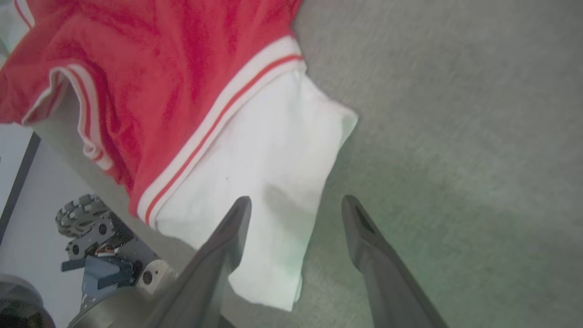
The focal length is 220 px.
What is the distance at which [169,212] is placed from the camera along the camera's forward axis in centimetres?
15.8

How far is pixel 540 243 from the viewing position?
92 mm

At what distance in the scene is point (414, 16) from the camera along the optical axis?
107 millimetres

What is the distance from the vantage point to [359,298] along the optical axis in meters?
0.120

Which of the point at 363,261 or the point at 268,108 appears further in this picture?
the point at 268,108

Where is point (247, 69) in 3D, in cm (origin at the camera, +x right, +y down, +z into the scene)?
(-2.7, -5.7, 13.7)

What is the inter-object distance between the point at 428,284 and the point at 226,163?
130mm

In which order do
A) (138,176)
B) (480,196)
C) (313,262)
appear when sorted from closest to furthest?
(480,196), (313,262), (138,176)

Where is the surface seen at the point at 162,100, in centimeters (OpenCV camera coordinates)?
(-9.3, -4.4, 16.1)

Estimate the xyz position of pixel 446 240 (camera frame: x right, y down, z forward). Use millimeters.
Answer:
(74, 37, 105)

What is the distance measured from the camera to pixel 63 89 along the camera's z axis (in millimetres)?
200

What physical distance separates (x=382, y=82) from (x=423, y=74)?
0.019m

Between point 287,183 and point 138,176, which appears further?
point 138,176

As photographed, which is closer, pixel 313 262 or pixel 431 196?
pixel 431 196

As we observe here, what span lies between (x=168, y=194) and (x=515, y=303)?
0.668ft

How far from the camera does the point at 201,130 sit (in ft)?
0.493

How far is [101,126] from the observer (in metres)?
0.176

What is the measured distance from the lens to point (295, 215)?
0.132 metres

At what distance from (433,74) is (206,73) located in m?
0.133

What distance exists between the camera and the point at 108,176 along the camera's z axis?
0.614 ft

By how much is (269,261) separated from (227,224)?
0.065 metres

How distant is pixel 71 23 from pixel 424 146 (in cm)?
31.1

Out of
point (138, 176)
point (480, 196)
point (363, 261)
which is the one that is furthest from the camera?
point (138, 176)
